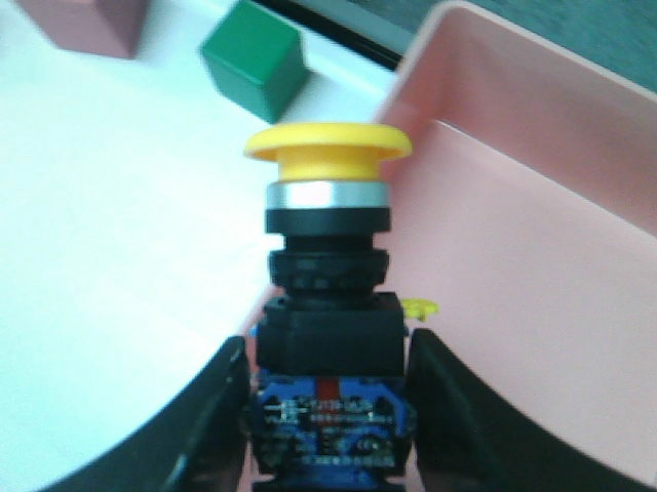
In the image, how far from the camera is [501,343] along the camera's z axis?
0.996 feet

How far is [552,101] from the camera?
0.917 feet

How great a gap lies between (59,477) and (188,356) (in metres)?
0.09

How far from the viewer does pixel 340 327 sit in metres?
0.09

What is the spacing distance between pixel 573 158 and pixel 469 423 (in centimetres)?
27.7

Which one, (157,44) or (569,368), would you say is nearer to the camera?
(569,368)

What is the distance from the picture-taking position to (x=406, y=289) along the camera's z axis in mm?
312

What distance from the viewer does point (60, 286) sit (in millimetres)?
315

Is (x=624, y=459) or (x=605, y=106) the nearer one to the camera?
(x=605, y=106)

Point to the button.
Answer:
(329, 257)

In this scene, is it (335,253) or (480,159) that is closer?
(335,253)

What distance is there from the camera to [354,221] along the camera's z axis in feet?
0.31

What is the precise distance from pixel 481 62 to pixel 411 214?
9.9 cm

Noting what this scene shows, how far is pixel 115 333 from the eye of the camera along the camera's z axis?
0.31 metres

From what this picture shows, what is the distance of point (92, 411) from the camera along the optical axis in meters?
0.29

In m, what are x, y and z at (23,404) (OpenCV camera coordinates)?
(-0.180, 0.099, 0.295)

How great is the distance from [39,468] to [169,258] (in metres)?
0.14

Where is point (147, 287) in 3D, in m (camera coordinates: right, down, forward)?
(-0.115, 0.032, 0.313)
